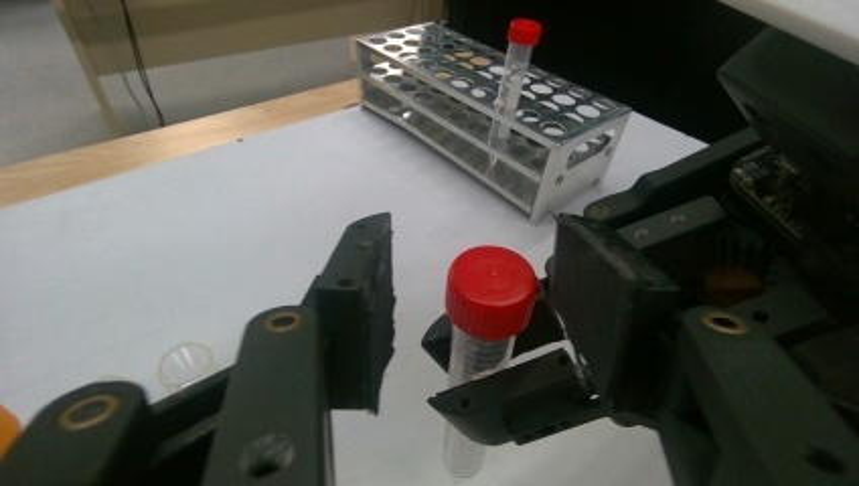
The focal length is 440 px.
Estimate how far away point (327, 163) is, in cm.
39.5
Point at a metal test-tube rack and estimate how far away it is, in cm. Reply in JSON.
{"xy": [430, 71], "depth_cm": 38.3}
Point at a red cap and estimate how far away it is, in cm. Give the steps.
Location: (493, 286)
Endpoints: (492, 248), (492, 339)
Apparent span = 339 - 248 = 91 px
Actual span: about 2.2 cm
Depth = focal length * actual span / apparent span = 440 * 2.2 / 91 = 10.6 cm
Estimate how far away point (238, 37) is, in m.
1.42
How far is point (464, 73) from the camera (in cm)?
38.3
